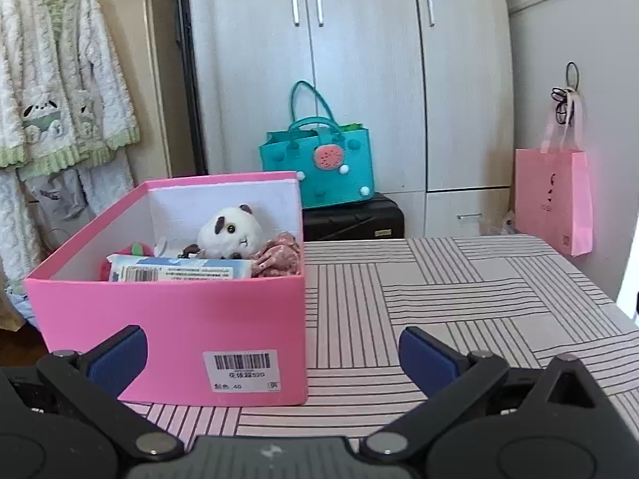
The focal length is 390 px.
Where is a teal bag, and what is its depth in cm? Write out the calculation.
Pixel: (329, 159)
Edge pixels: (287, 130), (371, 197)
Apparent size = √((371 − 287)² + (197 − 130)²) = 107 px
Physical size ≈ 28.5 cm
Depth = focal length × physical size ÷ apparent size = 390 × 28.5 ÷ 107 = 103.9 cm
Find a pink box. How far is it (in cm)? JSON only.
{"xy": [186, 320], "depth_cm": 23.5}
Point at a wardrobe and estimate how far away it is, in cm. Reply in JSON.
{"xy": [382, 9], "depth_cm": 98.2}
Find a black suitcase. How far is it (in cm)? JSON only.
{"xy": [376, 218], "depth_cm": 100.5}
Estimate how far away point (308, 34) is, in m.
1.023
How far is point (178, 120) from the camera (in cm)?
132.3
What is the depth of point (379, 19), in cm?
99.5
